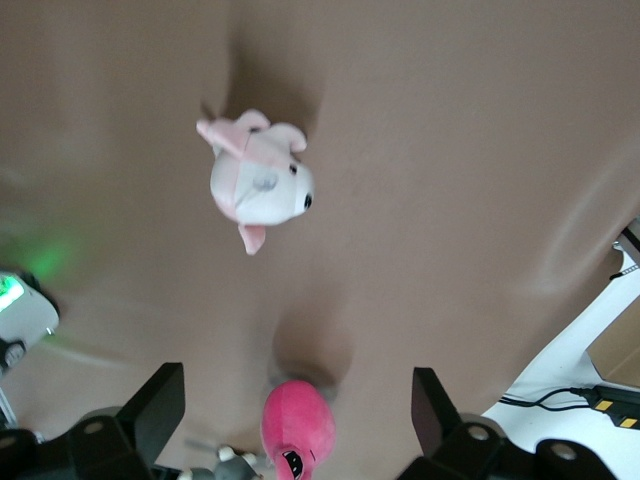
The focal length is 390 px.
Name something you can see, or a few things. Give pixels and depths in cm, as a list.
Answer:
- toy [298,428]: 69.1 cm

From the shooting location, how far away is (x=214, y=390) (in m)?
0.90

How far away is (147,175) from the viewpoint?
0.59 m

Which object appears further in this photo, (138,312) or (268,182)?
(138,312)

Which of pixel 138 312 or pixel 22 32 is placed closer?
pixel 22 32

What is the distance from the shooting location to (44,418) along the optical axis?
3.475ft

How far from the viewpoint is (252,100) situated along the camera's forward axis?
50.6 cm

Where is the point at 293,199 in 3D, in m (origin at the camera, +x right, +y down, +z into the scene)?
(-0.031, -0.048, 0.415)

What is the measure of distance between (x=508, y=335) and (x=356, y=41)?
22.07 inches

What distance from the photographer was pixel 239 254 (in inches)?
25.76

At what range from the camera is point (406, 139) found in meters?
0.52

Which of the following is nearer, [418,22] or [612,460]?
[418,22]

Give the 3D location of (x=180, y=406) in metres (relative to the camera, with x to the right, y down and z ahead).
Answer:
(-0.055, 0.063, 0.149)

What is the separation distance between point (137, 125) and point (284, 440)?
1.856 feet

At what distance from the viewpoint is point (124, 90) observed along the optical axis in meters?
0.51

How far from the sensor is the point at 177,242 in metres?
0.66

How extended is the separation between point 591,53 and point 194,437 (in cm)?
115.0

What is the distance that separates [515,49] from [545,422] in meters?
0.80
